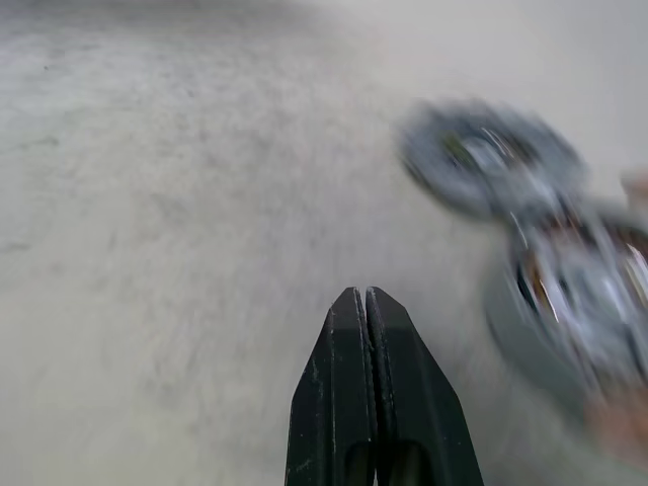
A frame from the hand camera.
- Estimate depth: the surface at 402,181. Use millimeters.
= 185
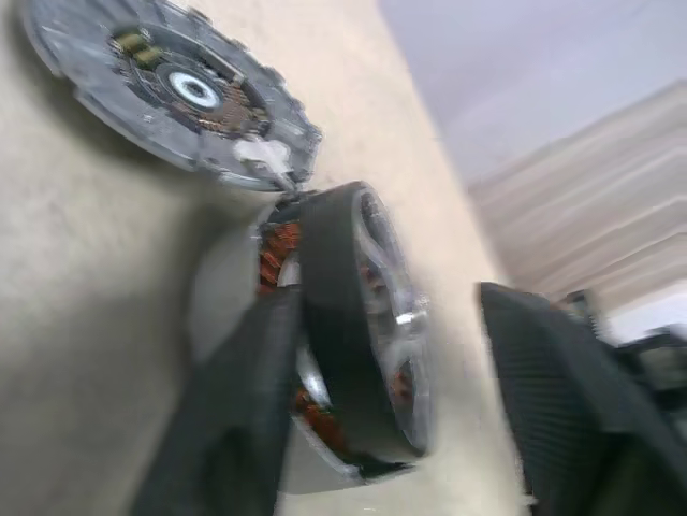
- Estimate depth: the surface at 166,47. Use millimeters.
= 145
